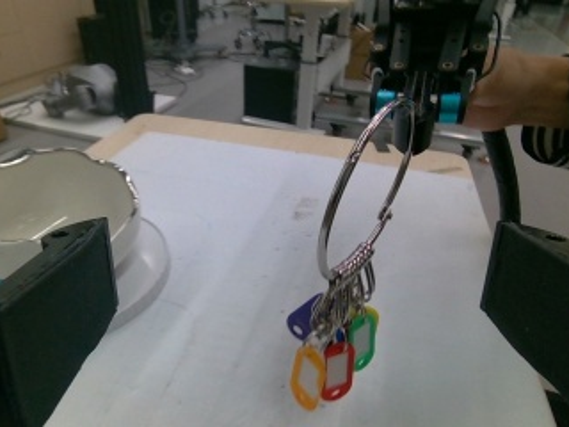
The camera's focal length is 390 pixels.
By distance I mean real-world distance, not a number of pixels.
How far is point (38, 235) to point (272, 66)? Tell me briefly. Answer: Somewhere around 1.98 m.
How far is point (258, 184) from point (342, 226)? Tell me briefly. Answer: They're about 0.13 m apart.
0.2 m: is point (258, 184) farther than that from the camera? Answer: yes
